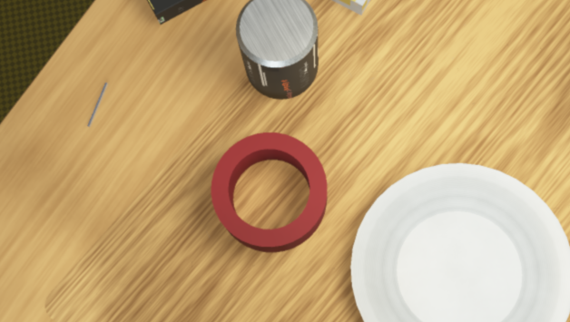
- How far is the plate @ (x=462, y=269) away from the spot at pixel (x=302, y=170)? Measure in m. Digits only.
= 0.177
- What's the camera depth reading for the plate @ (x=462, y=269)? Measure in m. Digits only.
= 0.818
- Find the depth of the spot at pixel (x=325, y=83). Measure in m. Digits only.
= 0.867
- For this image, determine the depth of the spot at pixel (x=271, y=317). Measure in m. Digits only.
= 0.819
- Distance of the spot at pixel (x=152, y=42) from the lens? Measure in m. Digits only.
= 0.885
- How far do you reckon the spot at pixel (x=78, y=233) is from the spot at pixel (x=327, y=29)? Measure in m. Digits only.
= 0.325
